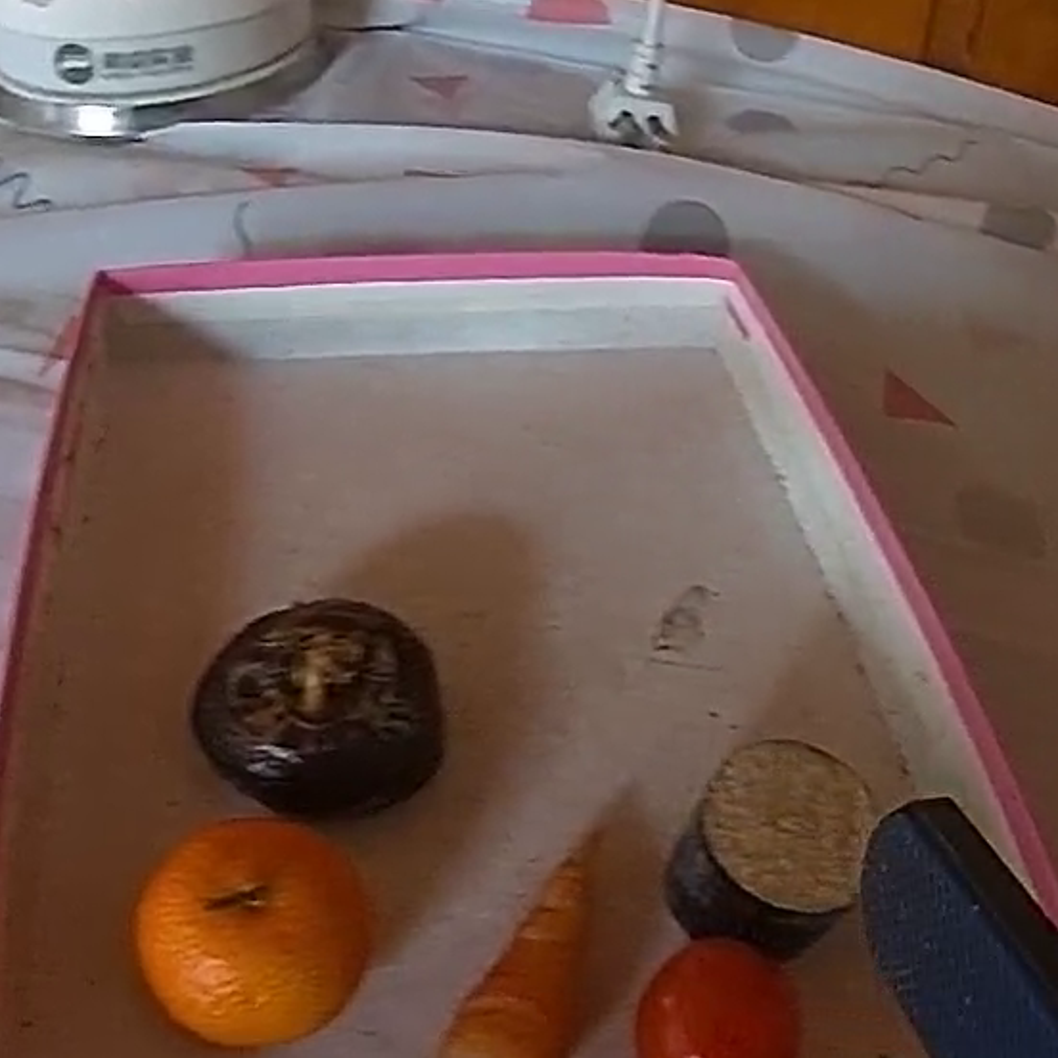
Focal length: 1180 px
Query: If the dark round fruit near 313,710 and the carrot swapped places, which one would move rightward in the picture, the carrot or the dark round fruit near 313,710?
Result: the dark round fruit
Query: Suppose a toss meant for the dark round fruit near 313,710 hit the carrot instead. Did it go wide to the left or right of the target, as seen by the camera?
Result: right
